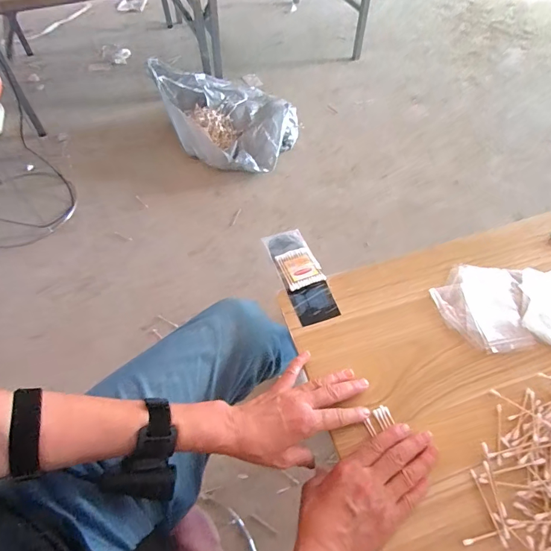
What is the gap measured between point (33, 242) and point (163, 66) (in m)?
0.770

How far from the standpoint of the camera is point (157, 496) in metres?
0.366

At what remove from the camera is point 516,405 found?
1.506 feet

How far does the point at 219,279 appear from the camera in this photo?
1.201 m

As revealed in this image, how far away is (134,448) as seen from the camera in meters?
0.344

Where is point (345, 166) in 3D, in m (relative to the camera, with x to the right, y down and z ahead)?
(0.276, -0.427, 1.463)

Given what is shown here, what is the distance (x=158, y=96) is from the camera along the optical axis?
1.693 m

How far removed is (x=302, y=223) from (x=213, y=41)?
987mm

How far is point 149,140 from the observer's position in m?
1.528

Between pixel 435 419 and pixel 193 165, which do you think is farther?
pixel 193 165

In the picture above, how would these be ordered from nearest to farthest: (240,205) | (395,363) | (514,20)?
(395,363) < (240,205) < (514,20)

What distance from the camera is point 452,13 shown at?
2.097 m

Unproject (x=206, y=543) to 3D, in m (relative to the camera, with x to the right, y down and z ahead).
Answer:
(-0.085, 0.329, 0.457)

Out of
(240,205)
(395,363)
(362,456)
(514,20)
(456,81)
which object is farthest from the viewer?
(514,20)

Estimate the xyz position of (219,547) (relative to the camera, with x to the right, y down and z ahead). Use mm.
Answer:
(-70, 338, 463)

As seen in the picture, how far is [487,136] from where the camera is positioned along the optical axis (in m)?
1.537

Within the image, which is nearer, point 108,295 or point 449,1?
point 108,295

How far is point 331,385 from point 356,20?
2016 millimetres

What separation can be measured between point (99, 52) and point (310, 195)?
1415mm

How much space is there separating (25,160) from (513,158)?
1.880 meters

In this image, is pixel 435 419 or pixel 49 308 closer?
pixel 435 419

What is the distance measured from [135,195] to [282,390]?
113.8 centimetres

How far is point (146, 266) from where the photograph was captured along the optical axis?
3.996 feet
